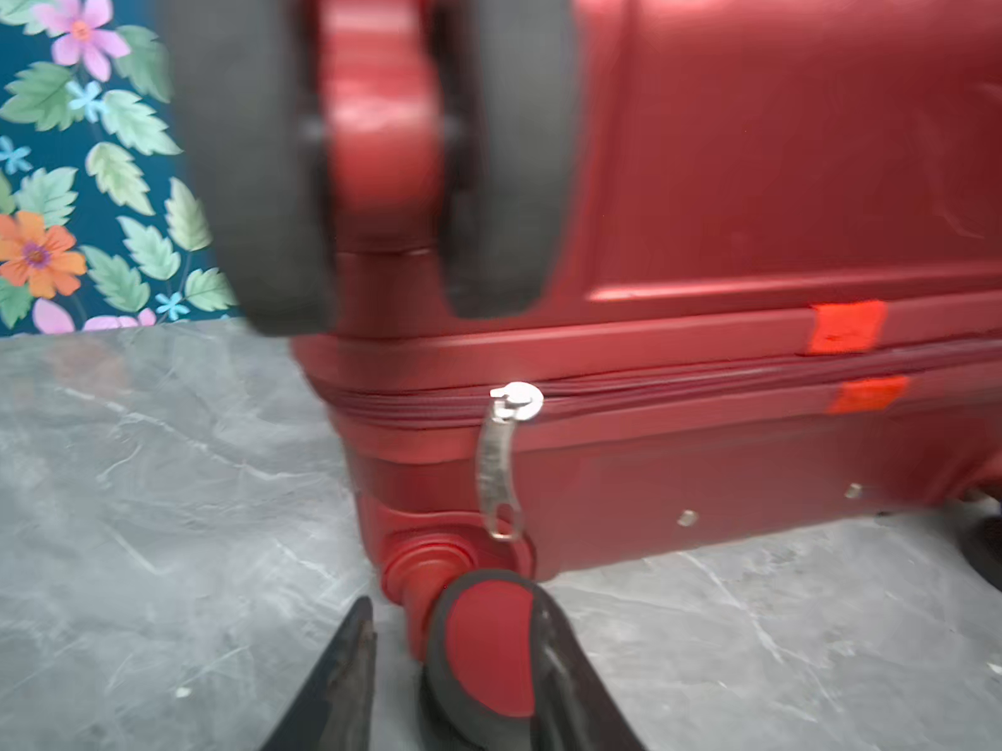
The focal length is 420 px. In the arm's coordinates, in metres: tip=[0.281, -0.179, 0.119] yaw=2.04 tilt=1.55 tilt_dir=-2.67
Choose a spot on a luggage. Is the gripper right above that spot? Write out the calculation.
Luggage: pixel (792, 158)
Going straight down, the gripper lands: below the picture
Error right in the picture: about 0.098 m
Error up in the picture: about 0.074 m
Picture right, in the arm's axes = (cos(yaw), sin(yaw)) = (cos(2.04), sin(2.04)) = (-0.452, 0.892)
Picture up, in the arm's axes = (-sin(yaw), cos(yaw)) = (-0.892, -0.452)
Move = error right * picture right + error up * picture up = 0.098 * (-0.452, 0.892) + 0.074 * (-0.892, -0.452) = (-0.110, 0.054) m
New position = tip + move = (0.281, -0.179) + (-0.110, 0.054) = (0.171, -0.125) m
Length of the move = sqrt((-0.110)^2 + 0.054^2) = 0.123 m
Lined up (within 0.02 m)? 0.123 >= 0.02, so no
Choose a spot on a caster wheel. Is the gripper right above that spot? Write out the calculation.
Caster wheel: pixel (489, 648)
Going straight down, the gripper lands: below the picture
Error right in the picture: about 0.014 m
Error up in the picture: about 0.028 m
Picture right, in the arm's axes = (cos(yaw), sin(yaw)) = (cos(2.04), sin(2.04)) = (-0.452, 0.892)
Picture up, in the arm's axes = (-sin(yaw), cos(yaw)) = (-0.892, -0.452)
Move = error right * picture right + error up * picture up = 0.014 * (-0.452, 0.892) + 0.028 * (-0.892, -0.452) = (-0.031, 0.000) m
New position = tip + move = (0.281, -0.179) + (-0.031, 0.000) = (0.250, -0.179) m
Length of the move = sqrt((-0.031)^2 + 0.000^2) = 0.031 m
Lined up (within 0.02 m)? 0.031 >= 0.02, so no
